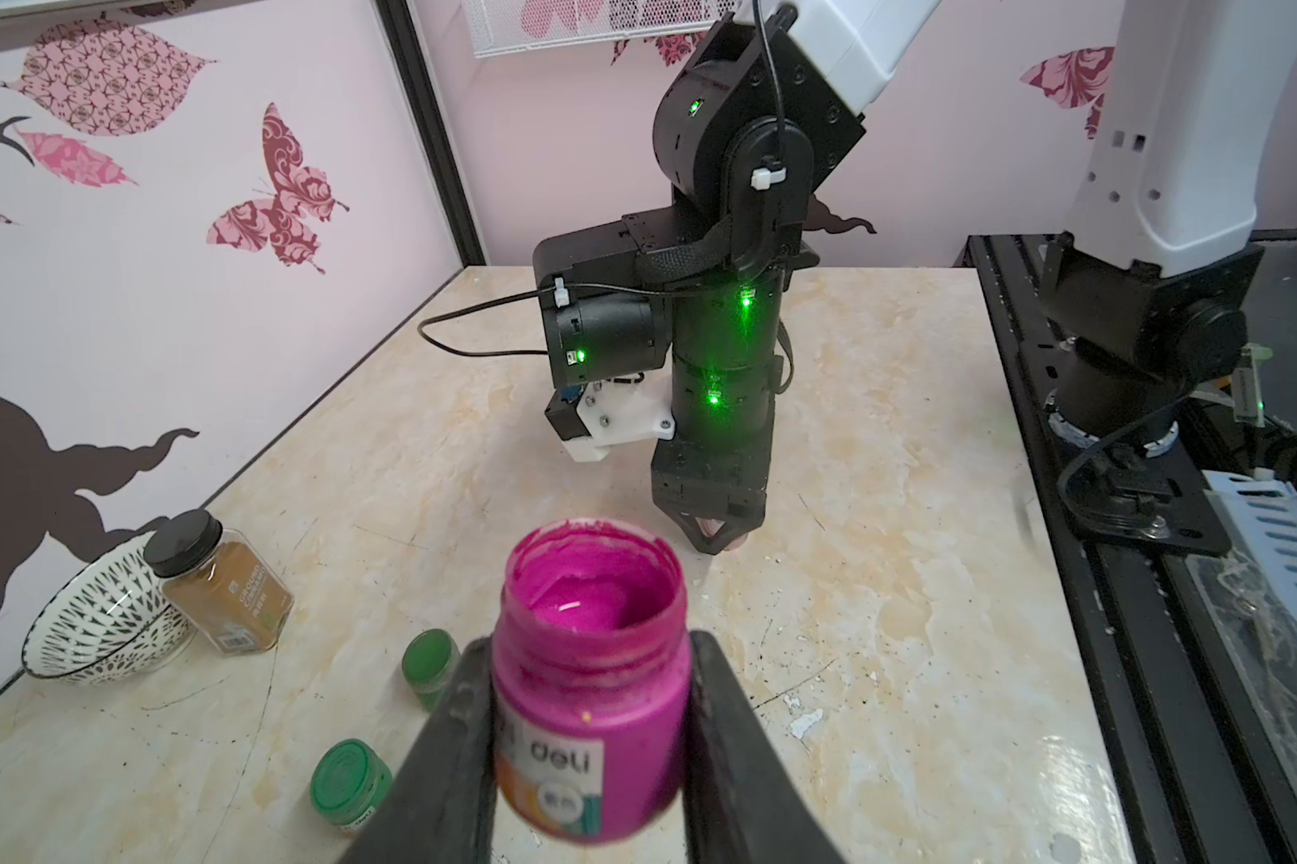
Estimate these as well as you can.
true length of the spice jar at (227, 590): 111mm
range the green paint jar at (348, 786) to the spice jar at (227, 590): 158mm
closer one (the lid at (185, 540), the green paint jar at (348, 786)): The green paint jar
